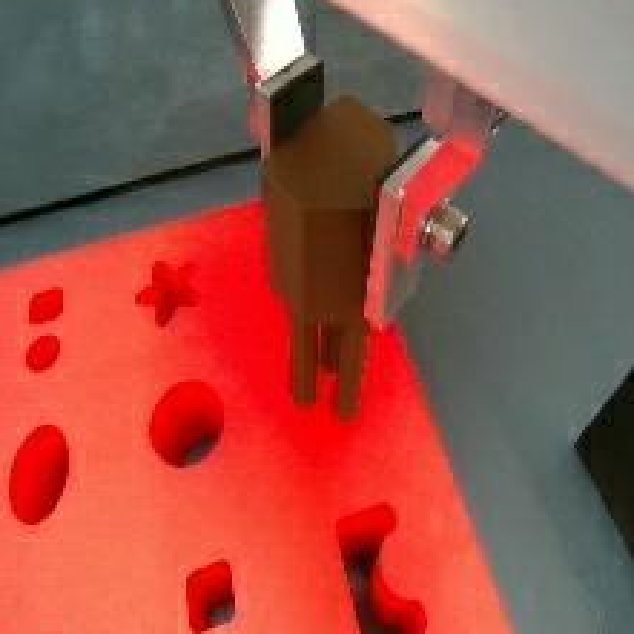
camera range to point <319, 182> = 12.8 cm
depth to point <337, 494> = 19.5 cm
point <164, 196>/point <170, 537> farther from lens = point <164, 196>
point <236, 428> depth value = 21.0 cm
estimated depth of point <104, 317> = 24.1 cm
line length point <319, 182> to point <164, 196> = 26.6 cm
